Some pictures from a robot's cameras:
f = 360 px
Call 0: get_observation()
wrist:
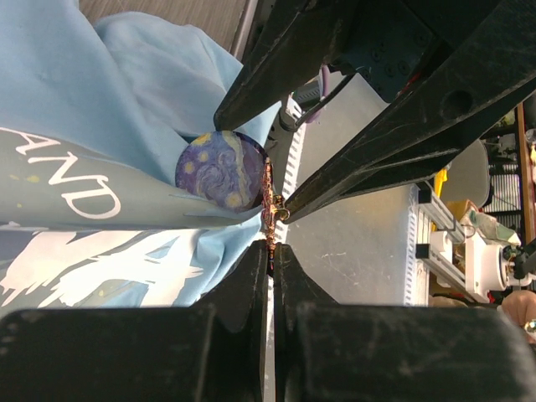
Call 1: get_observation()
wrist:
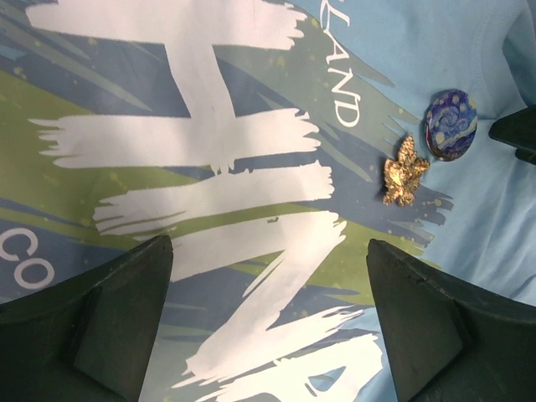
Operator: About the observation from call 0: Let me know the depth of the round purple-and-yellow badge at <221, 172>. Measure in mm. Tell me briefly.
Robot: The camera is 161 millimetres from the round purple-and-yellow badge at <221, 172>.
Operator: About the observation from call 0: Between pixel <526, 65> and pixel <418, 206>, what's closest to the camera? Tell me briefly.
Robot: Pixel <526, 65> is in front.
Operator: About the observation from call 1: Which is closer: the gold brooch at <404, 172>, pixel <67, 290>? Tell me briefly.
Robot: Pretty sure it's pixel <67, 290>.
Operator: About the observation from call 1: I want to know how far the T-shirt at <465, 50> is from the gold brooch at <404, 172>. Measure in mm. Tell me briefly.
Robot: The distance is about 86 millimetres.
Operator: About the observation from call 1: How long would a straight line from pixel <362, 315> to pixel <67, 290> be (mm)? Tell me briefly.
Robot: Roughly 182 millimetres in a straight line.
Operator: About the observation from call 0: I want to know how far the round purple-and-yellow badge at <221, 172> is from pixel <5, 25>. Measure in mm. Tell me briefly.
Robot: I'd say 163 millimetres.
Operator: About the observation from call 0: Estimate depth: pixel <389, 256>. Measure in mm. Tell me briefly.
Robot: The depth is 605 millimetres.
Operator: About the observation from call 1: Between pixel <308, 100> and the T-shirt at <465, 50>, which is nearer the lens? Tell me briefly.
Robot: Looks like pixel <308, 100>.
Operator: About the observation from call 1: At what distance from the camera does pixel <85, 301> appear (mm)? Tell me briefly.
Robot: The depth is 84 millimetres.
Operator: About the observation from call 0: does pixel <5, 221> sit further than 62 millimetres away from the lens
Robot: yes
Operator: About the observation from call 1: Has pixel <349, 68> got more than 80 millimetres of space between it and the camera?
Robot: yes
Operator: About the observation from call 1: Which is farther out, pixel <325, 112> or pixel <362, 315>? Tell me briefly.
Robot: It would be pixel <362, 315>.
